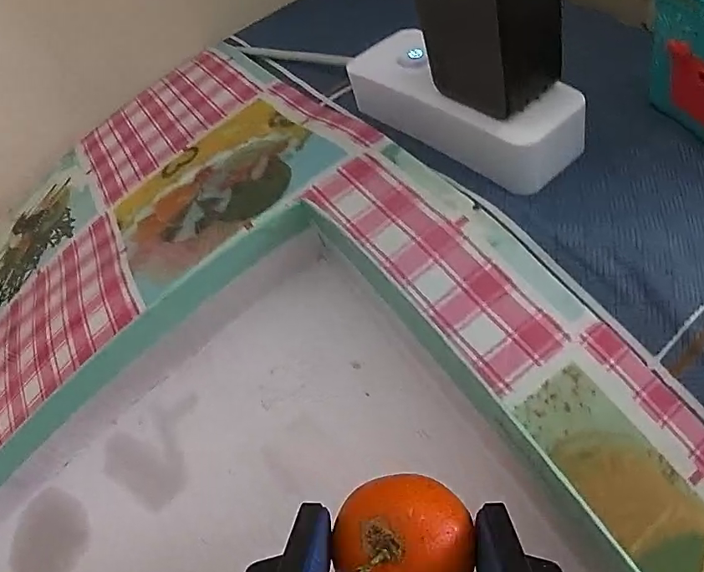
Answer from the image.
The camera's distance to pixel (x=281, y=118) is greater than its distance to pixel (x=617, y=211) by ten centimetres.
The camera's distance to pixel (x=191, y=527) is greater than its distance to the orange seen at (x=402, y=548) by six centimetres.
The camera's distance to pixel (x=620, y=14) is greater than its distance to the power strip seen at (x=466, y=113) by eleven centimetres.
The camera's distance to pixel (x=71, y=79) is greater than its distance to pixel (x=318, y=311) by sixteen centimetres.
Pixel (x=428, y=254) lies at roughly nineteen centimetres from the camera.
